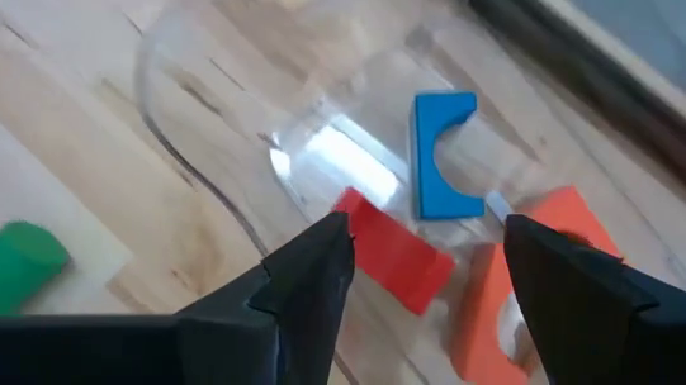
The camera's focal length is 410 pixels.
**Question:** fingertips to the blue arch under 0.05 m?
**Answer:** No.

**Question:** fingertips to the green cylinder under 0.1 m?
**Answer:** No.

**Question:** fingertips to the orange block at (486, 309) under 0.04 m?
**Answer:** No.

**Question:** fingertips to the red block at (392, 251) under 0.04 m?
**Answer:** No.

